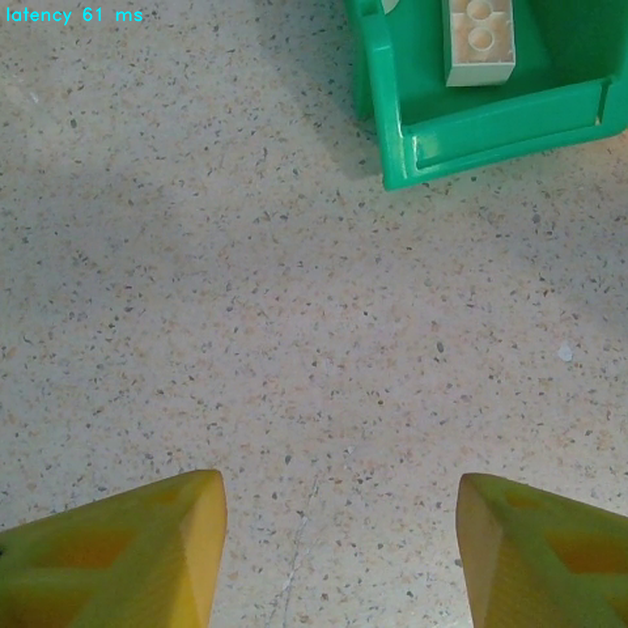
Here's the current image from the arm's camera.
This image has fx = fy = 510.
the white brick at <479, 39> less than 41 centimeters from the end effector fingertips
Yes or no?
Yes

